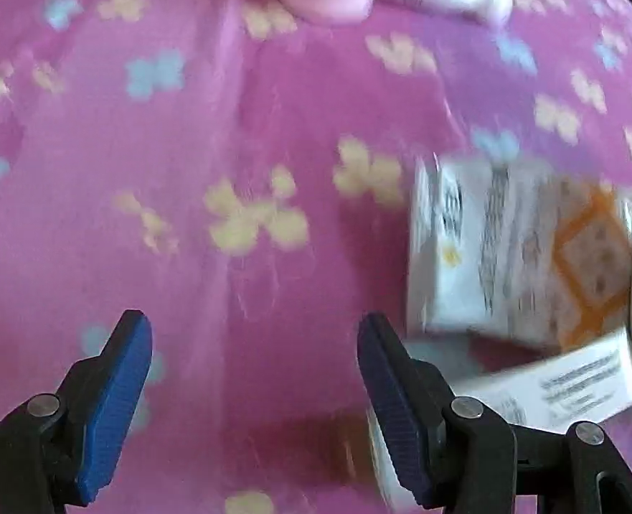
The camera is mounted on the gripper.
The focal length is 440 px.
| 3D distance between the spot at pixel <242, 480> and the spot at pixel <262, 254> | 9.0 cm |
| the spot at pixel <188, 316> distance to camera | 16.4 cm |
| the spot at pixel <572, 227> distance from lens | 17.6 cm |
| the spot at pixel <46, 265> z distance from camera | 16.1 cm |
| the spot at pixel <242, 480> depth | 14.0 cm |
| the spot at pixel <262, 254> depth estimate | 18.1 cm |
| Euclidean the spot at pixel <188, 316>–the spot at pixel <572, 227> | 17.0 cm |
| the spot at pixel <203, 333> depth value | 16.2 cm |
